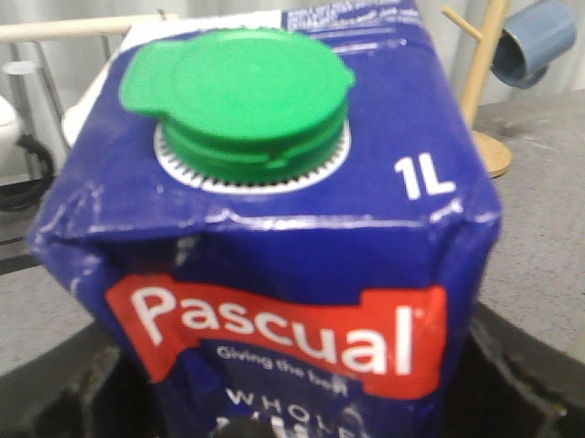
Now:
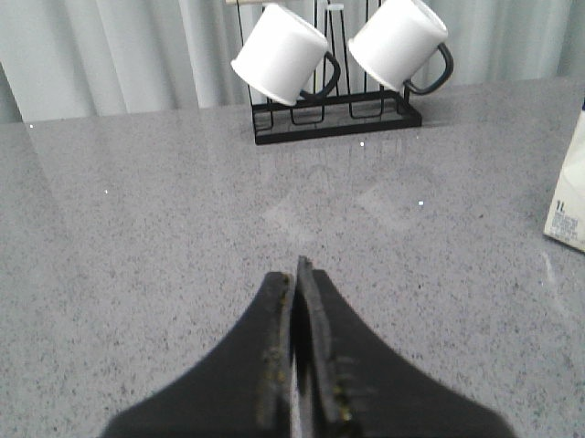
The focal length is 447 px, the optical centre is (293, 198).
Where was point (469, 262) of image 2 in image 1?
out of view
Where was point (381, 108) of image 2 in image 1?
hidden
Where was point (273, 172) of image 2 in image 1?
out of view
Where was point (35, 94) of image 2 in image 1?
out of view
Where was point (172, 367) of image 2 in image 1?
out of view
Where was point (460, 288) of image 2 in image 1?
out of view
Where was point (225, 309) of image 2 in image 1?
out of view
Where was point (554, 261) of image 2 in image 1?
out of view
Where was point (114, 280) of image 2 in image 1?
out of view
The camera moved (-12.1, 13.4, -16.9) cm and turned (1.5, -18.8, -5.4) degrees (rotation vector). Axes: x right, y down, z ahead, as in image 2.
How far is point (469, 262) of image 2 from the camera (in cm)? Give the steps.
Same point in image 1: out of view, so can't triangulate
Depth by eye ≈ 35.6 cm
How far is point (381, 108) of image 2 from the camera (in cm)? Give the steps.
Same point in image 1: hidden, so can't triangulate
Depth by eye ≈ 65.8 cm
